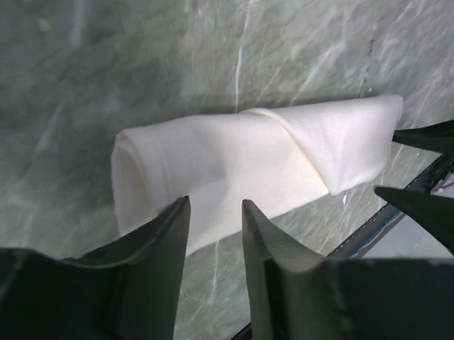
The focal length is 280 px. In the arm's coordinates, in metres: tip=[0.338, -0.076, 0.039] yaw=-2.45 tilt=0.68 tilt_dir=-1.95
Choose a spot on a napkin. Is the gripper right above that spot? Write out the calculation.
Napkin: pixel (234, 156)
Where the gripper would land: (205, 194)
Gap right in the image ≈ 0.021 m
Gap up in the image ≈ 0.016 m
Image right, in the arm's axes = (cos(yaw), sin(yaw)) = (cos(-2.45), sin(-2.45)) = (-0.770, -0.638)
Image up, in the arm's axes = (-sin(yaw), cos(yaw)) = (0.638, -0.770)
Move = gap right × image right + gap up × image up = 0.021 × (-0.770, -0.638) + 0.016 × (0.638, -0.770) = (-0.006, -0.026) m
Target = tip + move = (0.338, -0.076) + (-0.006, -0.026) = (0.332, -0.102) m
Distance to move = √((-0.006)² + (-0.026)²) = 0.027 m
Lined up (within 0.02 m)? 0.027 ≥ 0.02, so no
